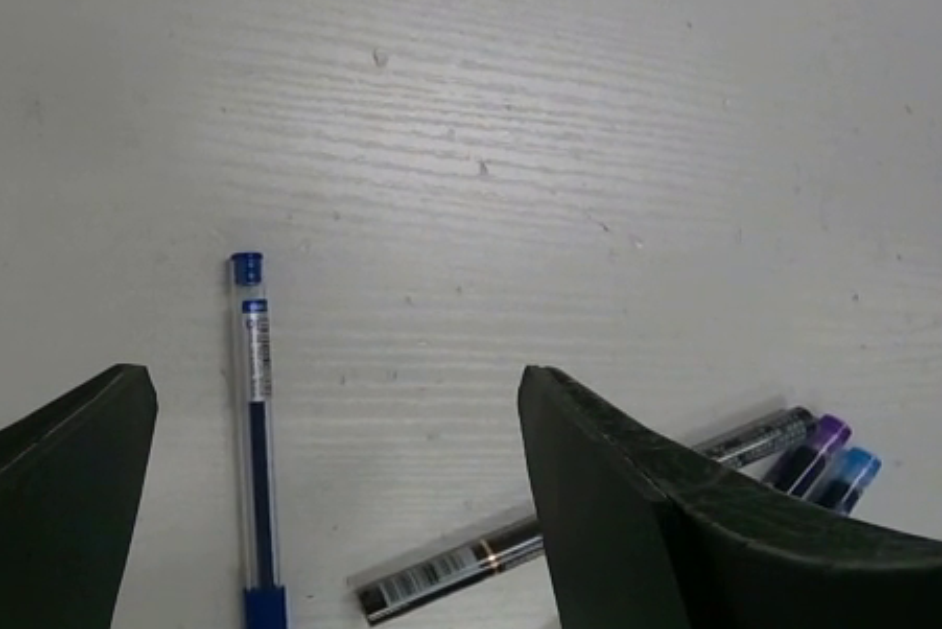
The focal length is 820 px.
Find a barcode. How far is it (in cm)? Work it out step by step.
Position in the image: (454, 565)
Edges: (384, 595), (474, 555)
Size in pixels = √((474 - 384)² + (595 - 555)²) = 98 px
True size ≈ 2.5 cm
Depth = focal length · true size / size in pixels = 820 · 2.5 / 98 = 20.9 cm
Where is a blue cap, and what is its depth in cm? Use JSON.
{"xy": [245, 262], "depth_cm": 20.4}
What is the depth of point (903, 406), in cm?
25.2
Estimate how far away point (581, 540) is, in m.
0.107
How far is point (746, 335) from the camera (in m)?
0.240
